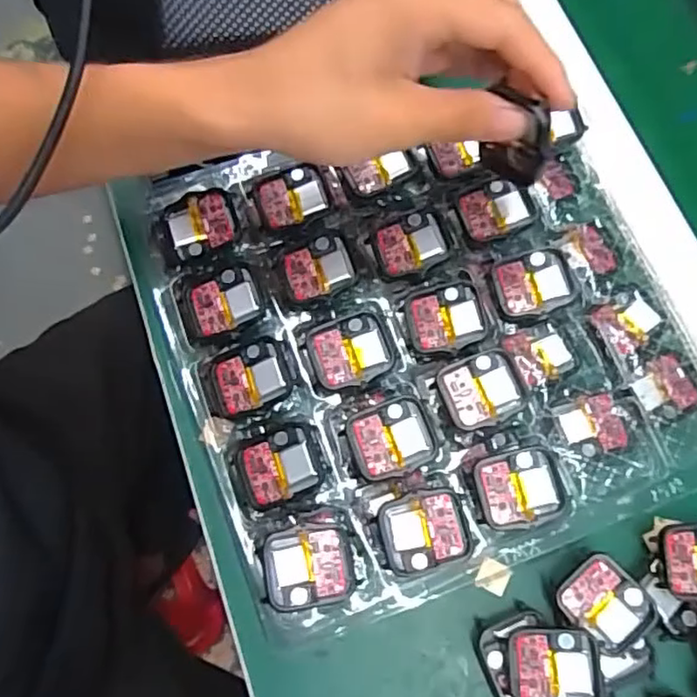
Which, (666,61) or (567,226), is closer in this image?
(567,226)

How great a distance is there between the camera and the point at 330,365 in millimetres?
333

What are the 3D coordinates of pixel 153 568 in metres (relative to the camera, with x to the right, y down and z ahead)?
(-0.236, 0.266, 0.747)

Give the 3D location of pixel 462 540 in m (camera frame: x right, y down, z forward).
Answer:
(0.057, 0.095, 0.306)

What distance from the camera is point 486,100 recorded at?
0.27m

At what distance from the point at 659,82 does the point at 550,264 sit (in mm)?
213

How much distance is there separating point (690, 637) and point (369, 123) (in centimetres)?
29.7

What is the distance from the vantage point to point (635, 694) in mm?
303

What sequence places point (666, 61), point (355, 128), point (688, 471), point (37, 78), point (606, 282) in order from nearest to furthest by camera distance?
1. point (355, 128)
2. point (37, 78)
3. point (688, 471)
4. point (606, 282)
5. point (666, 61)

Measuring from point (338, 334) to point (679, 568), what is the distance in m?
0.21

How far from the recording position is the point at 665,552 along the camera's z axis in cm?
31.9

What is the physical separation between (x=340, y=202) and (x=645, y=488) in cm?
23.1

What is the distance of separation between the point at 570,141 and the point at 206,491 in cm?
30.2

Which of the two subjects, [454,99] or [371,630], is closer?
[454,99]

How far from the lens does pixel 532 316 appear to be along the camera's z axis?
0.35 m

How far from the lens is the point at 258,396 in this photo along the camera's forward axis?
32.8cm

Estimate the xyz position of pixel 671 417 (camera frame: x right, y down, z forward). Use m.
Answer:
(0.179, 0.039, 0.341)

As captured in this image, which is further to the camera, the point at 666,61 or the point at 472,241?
the point at 666,61

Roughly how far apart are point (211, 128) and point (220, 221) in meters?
0.09

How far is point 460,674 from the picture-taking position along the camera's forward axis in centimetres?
31.2

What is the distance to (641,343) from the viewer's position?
353 mm

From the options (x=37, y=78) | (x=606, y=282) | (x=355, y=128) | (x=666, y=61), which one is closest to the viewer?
(x=355, y=128)

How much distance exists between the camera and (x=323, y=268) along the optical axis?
0.35 meters
